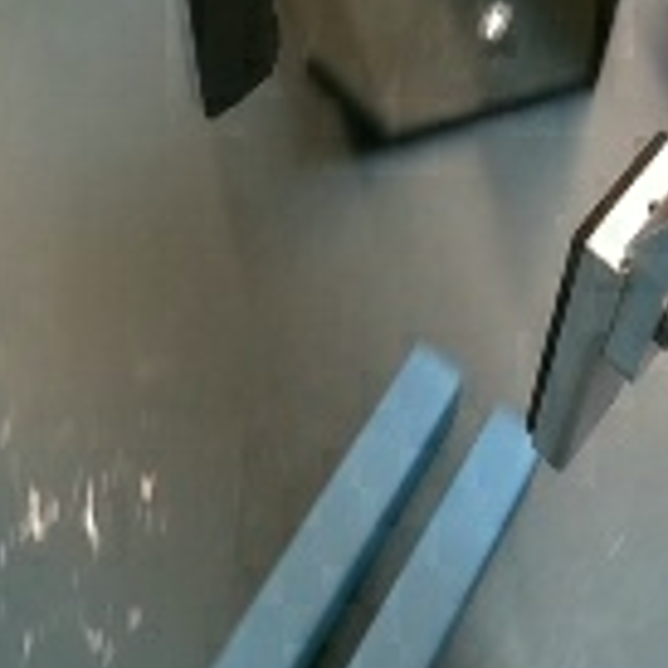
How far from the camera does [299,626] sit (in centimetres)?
17.5

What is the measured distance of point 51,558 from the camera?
199 millimetres

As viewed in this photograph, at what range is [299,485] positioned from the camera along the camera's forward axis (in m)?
0.21

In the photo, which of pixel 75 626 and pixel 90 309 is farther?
pixel 90 309

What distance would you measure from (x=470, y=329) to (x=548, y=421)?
3.64 inches

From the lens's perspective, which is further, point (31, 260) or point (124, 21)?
point (124, 21)

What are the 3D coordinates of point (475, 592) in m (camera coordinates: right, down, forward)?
(0.036, 0.050, 0.192)

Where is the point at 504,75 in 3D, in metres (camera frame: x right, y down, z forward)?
(0.058, -0.066, 0.261)

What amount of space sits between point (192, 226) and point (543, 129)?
121 millimetres

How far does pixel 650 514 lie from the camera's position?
7.86 inches

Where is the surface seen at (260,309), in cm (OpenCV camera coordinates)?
(-2.2, -0.5, 23.1)

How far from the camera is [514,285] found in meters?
0.23

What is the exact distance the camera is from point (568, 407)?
129mm

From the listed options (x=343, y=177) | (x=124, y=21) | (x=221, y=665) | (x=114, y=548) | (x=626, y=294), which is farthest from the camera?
(x=124, y=21)

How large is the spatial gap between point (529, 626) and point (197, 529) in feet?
0.29

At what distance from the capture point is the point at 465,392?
217 mm

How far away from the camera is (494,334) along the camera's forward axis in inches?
8.86

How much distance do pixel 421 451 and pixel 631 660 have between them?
64 millimetres

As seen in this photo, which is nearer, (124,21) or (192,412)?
(192,412)

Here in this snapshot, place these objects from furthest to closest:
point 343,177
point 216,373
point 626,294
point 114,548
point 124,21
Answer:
point 124,21 > point 343,177 > point 216,373 > point 114,548 > point 626,294

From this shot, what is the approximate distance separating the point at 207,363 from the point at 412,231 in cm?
7.2

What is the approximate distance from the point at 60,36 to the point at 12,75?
0.02m

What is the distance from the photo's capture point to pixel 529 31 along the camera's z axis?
27.0 centimetres
